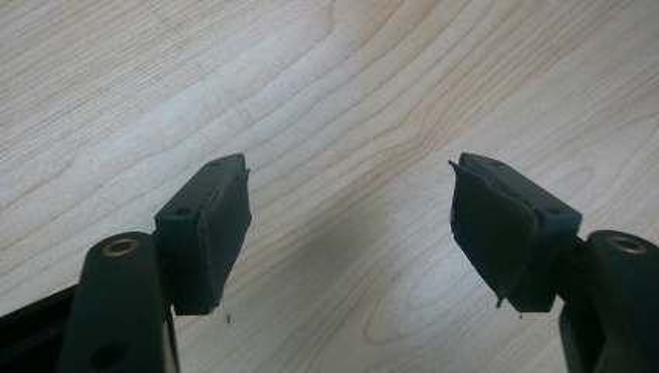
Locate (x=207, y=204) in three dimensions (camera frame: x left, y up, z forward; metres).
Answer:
(0.028, -0.004, 0.077)

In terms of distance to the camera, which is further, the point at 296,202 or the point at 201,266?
the point at 296,202

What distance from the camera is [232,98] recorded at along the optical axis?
150 mm

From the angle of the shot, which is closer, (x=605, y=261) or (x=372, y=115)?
(x=605, y=261)

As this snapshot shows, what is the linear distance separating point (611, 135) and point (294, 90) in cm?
15.1

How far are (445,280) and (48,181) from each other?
173 millimetres

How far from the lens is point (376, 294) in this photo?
14.1 cm

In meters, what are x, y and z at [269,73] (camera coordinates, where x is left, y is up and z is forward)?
(0.027, 0.051, 0.153)

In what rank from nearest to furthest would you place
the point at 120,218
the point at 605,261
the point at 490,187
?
1. the point at 605,261
2. the point at 490,187
3. the point at 120,218

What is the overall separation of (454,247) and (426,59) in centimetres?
8.8

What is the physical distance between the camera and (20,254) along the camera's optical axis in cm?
13.6

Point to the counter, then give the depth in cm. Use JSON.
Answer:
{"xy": [350, 86], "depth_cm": 15.4}

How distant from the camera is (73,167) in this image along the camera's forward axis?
14.2cm

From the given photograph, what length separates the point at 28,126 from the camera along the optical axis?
0.144 metres

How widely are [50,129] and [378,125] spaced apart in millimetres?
142

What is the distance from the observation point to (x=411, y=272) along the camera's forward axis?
0.143m

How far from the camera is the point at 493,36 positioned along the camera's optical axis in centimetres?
16.3

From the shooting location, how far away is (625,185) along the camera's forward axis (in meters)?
0.155
